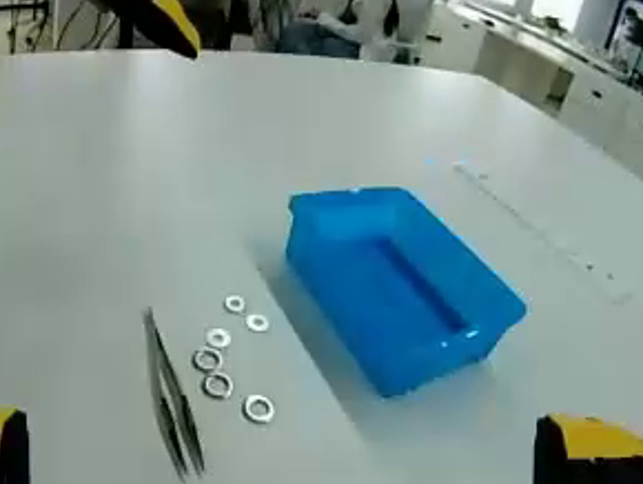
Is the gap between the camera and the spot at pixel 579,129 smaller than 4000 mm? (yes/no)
yes
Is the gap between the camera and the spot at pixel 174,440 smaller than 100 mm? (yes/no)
no
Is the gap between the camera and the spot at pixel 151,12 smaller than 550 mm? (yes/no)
yes
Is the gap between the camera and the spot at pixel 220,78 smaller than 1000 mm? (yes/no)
yes
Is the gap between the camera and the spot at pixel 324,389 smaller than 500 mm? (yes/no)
yes
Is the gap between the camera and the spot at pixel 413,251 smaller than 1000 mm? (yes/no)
yes
